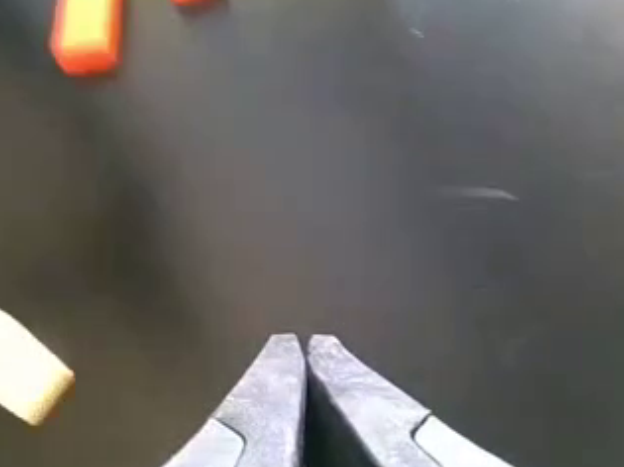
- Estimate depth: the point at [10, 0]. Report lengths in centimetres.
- 39.8 cm
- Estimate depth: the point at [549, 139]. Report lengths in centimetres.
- 28.2 cm
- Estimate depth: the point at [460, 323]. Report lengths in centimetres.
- 25.5 cm
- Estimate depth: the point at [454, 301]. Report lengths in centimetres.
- 26.0 cm
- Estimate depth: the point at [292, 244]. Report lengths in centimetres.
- 28.4 cm
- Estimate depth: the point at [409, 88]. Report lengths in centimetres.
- 30.7 cm
